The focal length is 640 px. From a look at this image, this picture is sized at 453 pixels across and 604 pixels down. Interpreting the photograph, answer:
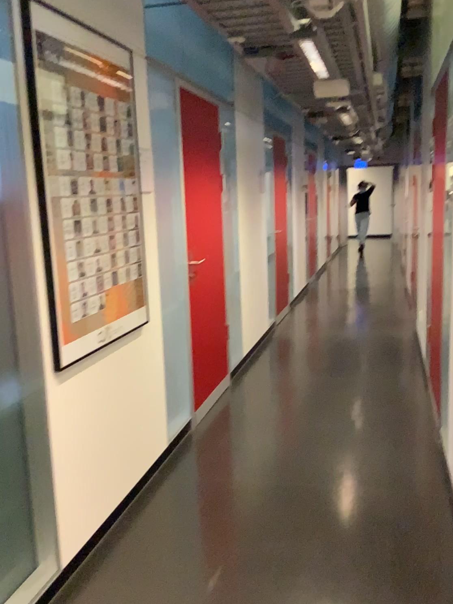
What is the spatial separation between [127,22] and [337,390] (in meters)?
2.93

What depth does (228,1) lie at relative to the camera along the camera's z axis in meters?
2.89

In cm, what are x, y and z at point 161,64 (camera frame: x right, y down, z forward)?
(-36, -130, 356)

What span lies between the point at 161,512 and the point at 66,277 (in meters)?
1.26

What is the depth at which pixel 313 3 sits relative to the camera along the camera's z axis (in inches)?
119

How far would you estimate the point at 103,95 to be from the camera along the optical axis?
271 cm

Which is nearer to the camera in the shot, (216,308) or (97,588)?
(97,588)

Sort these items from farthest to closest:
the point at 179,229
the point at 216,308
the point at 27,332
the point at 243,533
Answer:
the point at 216,308, the point at 179,229, the point at 243,533, the point at 27,332

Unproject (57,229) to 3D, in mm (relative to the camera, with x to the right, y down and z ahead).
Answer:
(-612, -264, 2356)

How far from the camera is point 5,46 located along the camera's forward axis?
2.14 metres

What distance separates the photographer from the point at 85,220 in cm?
256

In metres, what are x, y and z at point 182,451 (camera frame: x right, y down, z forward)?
(-0.25, 0.86, 3.73)

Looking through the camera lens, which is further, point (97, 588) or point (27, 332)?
point (97, 588)

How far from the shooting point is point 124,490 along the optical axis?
3038 millimetres

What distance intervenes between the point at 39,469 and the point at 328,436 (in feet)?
6.63

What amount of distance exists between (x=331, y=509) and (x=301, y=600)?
28.0 inches

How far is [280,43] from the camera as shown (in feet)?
12.6

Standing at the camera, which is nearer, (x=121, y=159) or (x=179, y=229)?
(x=121, y=159)

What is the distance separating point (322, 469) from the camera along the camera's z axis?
341 centimetres

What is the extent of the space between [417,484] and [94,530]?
1.57m

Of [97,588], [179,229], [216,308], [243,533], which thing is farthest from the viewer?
[216,308]

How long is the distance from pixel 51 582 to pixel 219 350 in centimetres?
262

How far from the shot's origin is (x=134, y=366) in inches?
123
